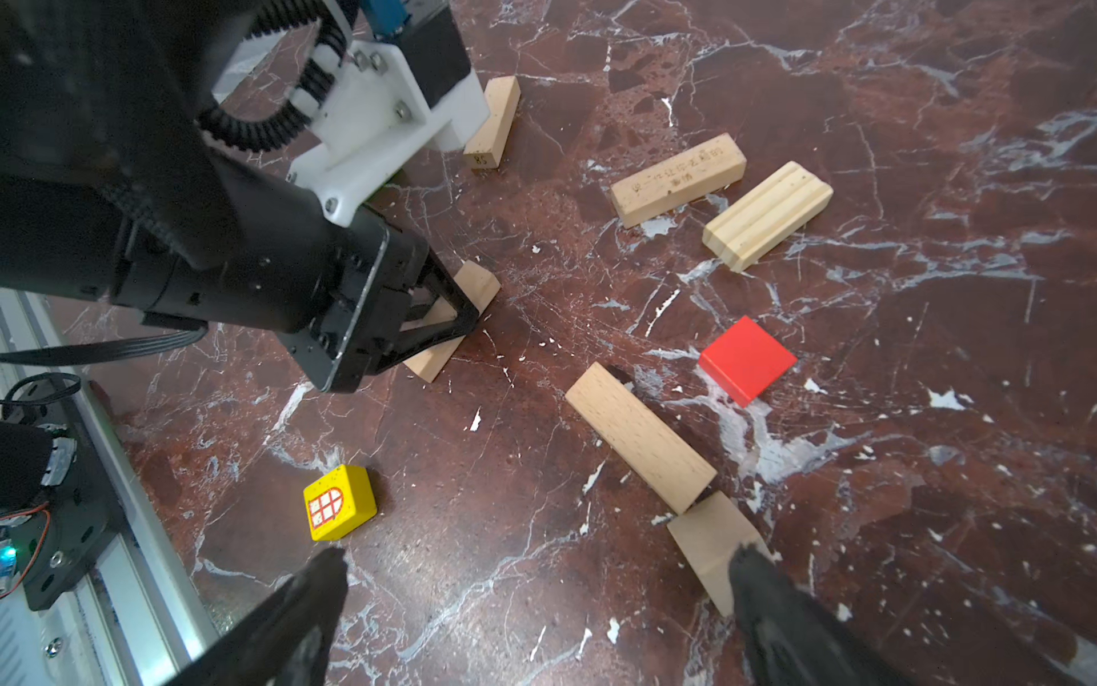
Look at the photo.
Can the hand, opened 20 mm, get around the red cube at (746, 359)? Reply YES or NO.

NO

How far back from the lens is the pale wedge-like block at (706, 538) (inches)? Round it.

7 in

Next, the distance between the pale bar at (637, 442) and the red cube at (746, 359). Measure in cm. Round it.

6 cm

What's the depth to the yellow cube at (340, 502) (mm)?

213 mm

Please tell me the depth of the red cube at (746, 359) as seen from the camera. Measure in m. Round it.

0.19 m

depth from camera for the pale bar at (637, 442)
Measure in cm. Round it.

19 cm

